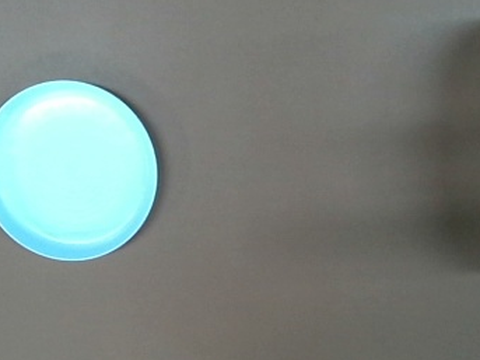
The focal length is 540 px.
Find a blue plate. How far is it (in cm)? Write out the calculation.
Pixel: (69, 170)
Edges: (27, 88), (109, 252)
Size in pixels = sqrt((109 - 27)^2 + (252 - 88)^2) = 183 px
Physical size: about 18.5 cm
Depth = focal length * physical size / size in pixels = 540 * 18.5 / 183 = 54.6 cm
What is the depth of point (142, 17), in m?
0.532
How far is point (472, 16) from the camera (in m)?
0.514
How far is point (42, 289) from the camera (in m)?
0.597
